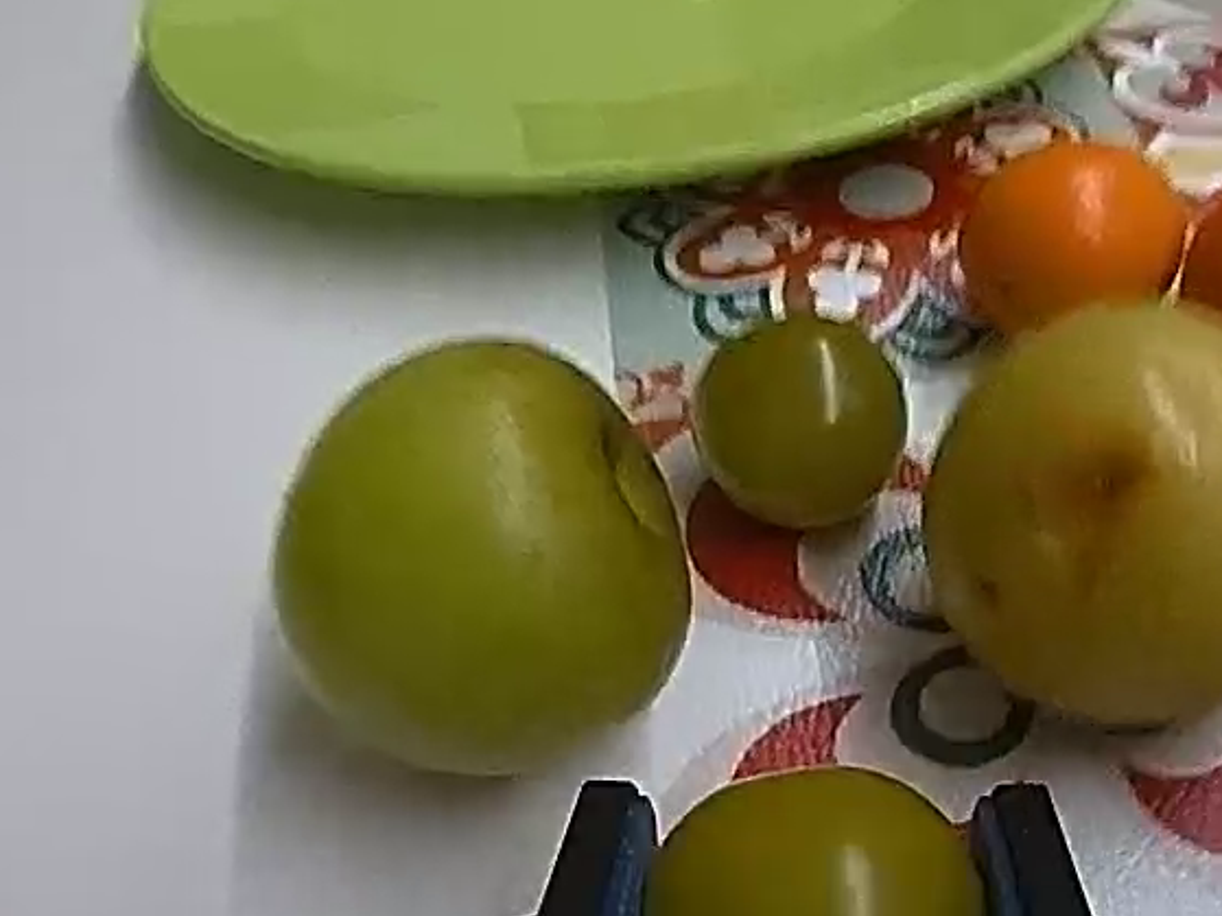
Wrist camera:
To end up at the green plate at (x=829, y=27), does the large yellow pear have to move farther from the camera or closer to it? farther
What camera-frame translation would place the large yellow pear at (x=1129, y=512) exactly where the green apple at (x=479, y=584) is (left/right, up/down, forward/back)? Report lengths in centimetres. Use signs: + is left and down and forward. (6.5, 0.7, -0.2)
Can you confirm whether the green apple is narrower than 6 centimeters? yep
To reach the green plate at (x=829, y=27), does the green apple need to go left or right, judging by the image? right
